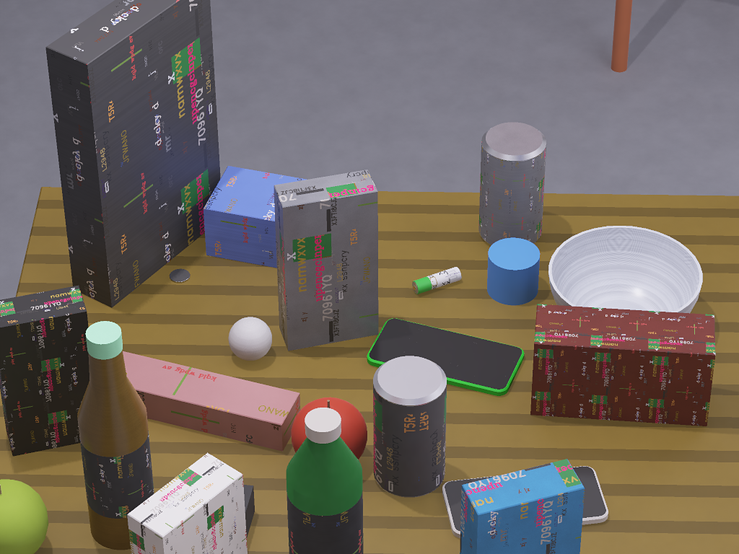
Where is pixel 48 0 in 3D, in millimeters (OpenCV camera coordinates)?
(-578, -499, 4128)

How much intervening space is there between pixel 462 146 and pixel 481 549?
1.948 m

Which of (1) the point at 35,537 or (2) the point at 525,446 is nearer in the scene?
(1) the point at 35,537

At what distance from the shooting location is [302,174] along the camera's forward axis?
146.34 inches

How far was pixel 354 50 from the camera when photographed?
3995 mm

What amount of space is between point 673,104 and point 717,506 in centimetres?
185.4

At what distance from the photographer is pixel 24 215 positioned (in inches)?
143.17

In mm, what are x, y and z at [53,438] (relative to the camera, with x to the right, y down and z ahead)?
(-296, 152, 2146)

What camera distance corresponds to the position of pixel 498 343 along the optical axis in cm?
225.5

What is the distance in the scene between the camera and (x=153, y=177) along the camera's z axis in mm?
2286

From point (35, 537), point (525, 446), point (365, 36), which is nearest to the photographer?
point (35, 537)

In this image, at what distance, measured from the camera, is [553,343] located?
6.979 ft

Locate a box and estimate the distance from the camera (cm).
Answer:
(623, 365), 213.4 cm

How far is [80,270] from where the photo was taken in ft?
7.576

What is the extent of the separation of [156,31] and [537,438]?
20.98 inches

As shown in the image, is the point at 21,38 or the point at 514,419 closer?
the point at 514,419

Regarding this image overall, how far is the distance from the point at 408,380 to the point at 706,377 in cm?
29.3

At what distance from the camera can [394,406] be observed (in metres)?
2.028
